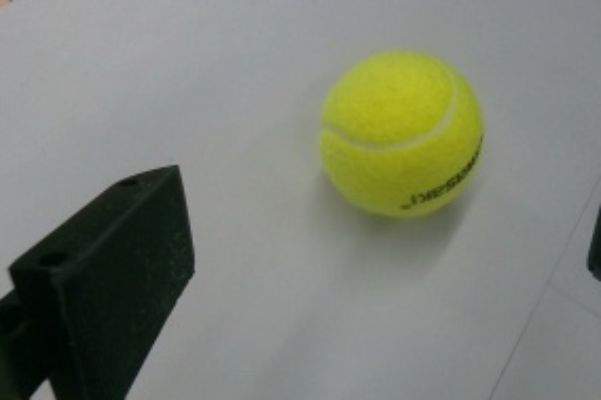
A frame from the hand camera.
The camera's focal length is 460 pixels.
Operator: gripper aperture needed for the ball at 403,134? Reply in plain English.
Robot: 6.1cm, roughly.
